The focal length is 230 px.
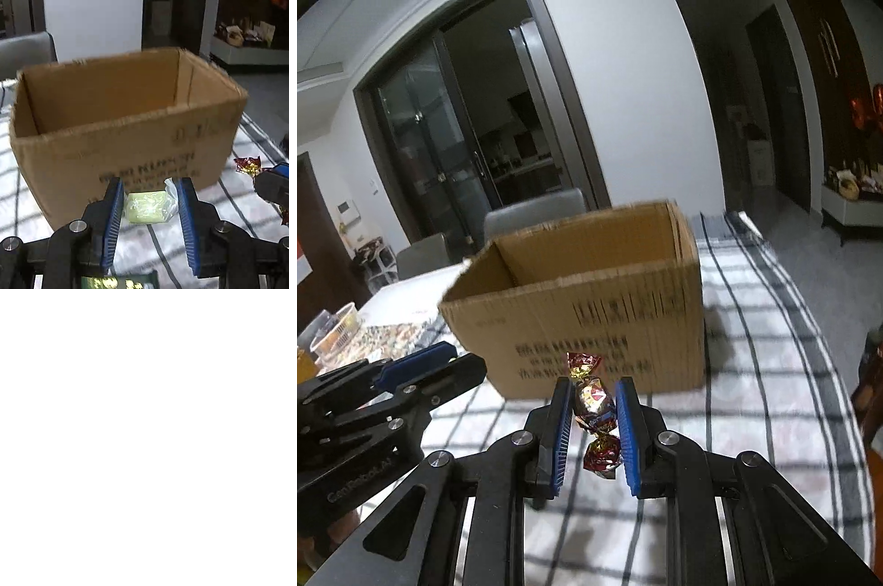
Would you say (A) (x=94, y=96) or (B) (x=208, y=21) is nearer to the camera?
(A) (x=94, y=96)

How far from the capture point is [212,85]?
276 millimetres

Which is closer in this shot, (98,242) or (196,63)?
(98,242)

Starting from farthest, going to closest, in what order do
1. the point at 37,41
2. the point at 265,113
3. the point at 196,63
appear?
the point at 265,113, the point at 37,41, the point at 196,63

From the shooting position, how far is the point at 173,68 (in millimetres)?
330

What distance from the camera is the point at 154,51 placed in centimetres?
30.2

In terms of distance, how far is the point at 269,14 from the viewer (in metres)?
2.097

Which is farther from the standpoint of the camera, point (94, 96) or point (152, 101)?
point (152, 101)

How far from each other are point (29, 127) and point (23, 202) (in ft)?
0.374

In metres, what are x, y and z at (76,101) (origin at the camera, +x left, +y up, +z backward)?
(0.096, 0.059, -0.304)

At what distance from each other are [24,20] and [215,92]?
1.401 meters

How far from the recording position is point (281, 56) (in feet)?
7.365

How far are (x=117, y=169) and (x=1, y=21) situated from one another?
3.376 meters

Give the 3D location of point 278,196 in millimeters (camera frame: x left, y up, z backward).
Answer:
(-79, -33, -116)

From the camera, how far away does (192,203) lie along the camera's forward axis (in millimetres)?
99

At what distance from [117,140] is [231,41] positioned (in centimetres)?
225.3

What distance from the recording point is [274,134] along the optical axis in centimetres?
158.1

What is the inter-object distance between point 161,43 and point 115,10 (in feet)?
6.558

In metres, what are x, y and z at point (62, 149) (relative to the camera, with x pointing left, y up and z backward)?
(0.063, -0.005, -0.169)

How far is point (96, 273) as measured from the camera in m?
0.070

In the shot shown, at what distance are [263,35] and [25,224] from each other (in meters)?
2.747

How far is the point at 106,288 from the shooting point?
201mm

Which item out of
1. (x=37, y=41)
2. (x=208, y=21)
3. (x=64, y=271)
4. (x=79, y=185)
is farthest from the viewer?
(x=208, y=21)
